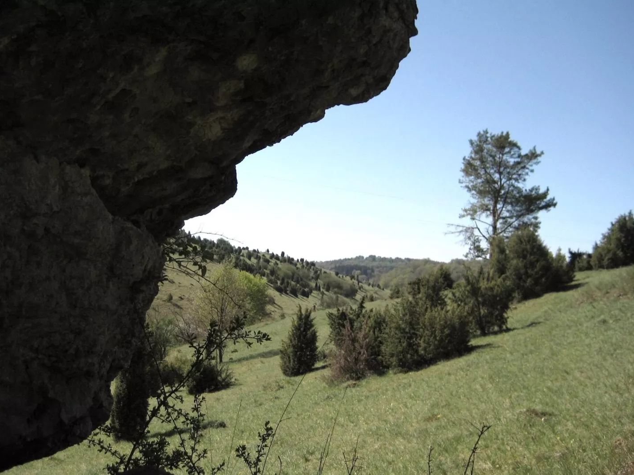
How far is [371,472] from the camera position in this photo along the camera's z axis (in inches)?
269

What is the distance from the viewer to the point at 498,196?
34.9 m

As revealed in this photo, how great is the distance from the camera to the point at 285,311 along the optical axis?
5848cm

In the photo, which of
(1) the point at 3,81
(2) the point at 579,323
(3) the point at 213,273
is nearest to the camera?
(1) the point at 3,81

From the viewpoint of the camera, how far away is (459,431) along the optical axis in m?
8.29

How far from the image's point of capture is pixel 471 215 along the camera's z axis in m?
35.5

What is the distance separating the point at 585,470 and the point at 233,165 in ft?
16.9

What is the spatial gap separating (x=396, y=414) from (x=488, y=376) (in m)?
2.66

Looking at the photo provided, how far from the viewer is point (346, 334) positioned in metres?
19.3

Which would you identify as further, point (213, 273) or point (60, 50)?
point (213, 273)

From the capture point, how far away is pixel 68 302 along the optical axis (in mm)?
2681

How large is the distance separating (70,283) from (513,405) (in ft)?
28.1

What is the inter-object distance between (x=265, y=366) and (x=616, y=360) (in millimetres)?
18586

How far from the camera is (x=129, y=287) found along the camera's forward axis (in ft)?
10.5

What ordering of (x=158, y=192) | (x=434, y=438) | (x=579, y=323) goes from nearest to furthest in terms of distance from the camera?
(x=158, y=192), (x=434, y=438), (x=579, y=323)

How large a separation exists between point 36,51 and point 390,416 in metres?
10.3

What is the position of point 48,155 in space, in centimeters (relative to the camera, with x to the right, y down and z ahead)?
(-144, -44, 257)

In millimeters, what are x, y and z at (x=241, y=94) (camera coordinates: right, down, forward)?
(-453, -862, 2921)

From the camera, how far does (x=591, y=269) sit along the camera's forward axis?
31.6 meters

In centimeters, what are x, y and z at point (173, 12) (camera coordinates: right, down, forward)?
(-74, -116, 249)

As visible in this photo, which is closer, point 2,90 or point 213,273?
point 2,90

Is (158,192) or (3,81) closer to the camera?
(3,81)

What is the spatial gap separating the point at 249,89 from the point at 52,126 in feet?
3.61
